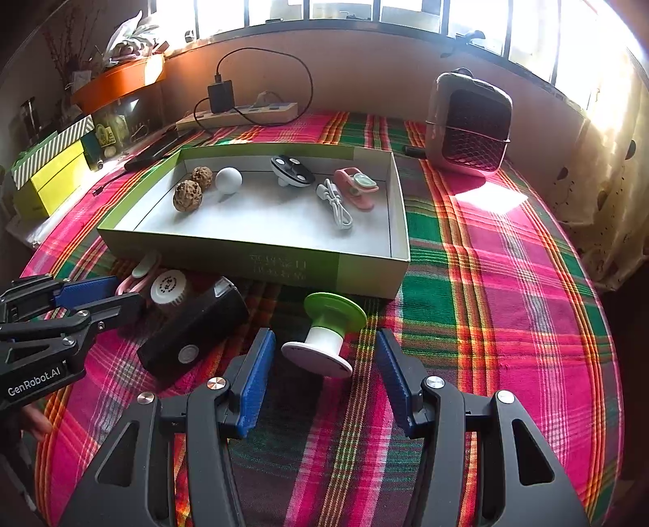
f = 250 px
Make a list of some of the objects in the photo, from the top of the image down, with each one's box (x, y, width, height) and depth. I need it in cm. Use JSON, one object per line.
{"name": "portable heater", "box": [426, 68, 86, 108], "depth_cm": 21.7}
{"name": "white power strip", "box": [176, 103, 123, 29], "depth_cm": 37.2}
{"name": "green and white box", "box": [98, 143, 312, 156], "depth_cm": 19.0}
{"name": "black and white round gadget", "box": [271, 155, 44, 32], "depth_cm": 21.4}
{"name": "pink clip", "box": [333, 167, 46, 43], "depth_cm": 20.0}
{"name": "walnut", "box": [191, 167, 22, 24], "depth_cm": 21.3}
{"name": "white ball", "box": [214, 167, 29, 28], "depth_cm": 21.1}
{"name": "white cable", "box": [316, 179, 37, 51], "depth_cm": 20.5}
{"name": "walnut", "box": [173, 180, 29, 32], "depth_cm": 19.2}
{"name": "pink clip", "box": [116, 251, 45, 45], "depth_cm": 13.3}
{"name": "white bottle cap", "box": [150, 270, 41, 45], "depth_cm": 13.1}
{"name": "green and white spool", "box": [282, 293, 85, 85], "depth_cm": 11.7}

